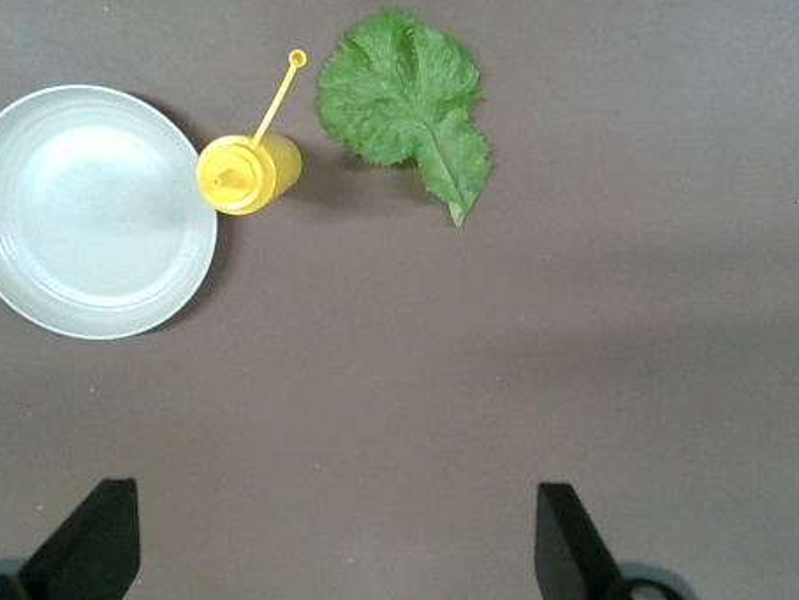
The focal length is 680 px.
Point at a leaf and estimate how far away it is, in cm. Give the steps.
Location: (396, 85)
Opposite edges: (336, 49), (489, 154)
Apparent size = sqrt((489 - 336)^2 + (154 - 49)^2) = 186 px
Real size ≈ 14.2 cm
Depth = focal length * real size / apparent size = 680 * 14.2 / 186 = 51.9 cm
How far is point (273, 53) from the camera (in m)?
0.527
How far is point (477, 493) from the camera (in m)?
0.593
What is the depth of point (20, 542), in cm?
60.3
